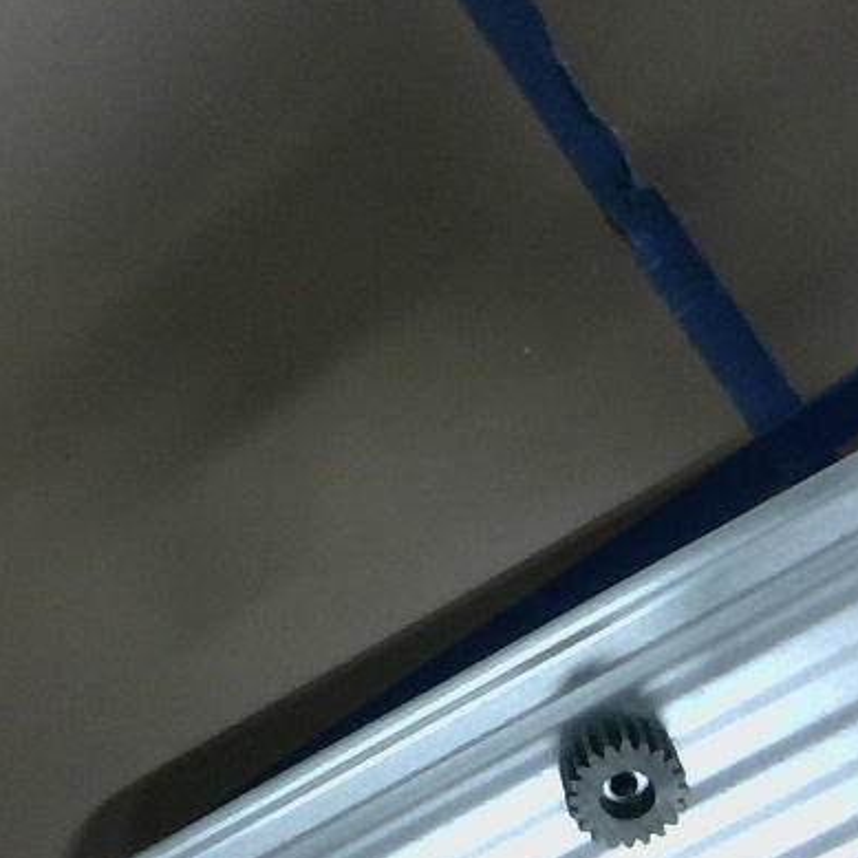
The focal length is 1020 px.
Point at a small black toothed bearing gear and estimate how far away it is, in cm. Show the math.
Pixel: (623, 775)
Endpoints: (607, 713), (639, 842)
Size in the image = sqrt((639 - 607)**2 + (842 - 713)**2) = 133 px
Physical size ~ 2.3 cm
Depth = focal length * physical size / size in the image = 1020 * 2.3 / 133 = 17.6 cm
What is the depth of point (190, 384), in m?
0.187
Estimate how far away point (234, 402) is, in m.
0.187
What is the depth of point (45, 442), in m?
0.190
